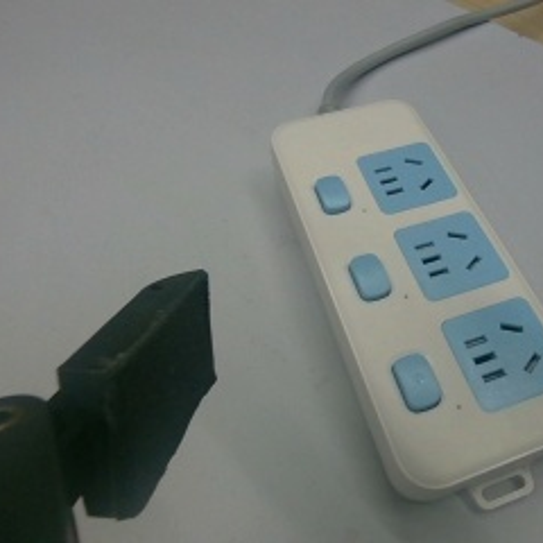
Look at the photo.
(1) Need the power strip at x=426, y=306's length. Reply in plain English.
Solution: I make the power strip at x=426, y=306 about 17.4 centimetres.
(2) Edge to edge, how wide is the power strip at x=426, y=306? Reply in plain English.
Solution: Around 7.2 centimetres, I'd say.
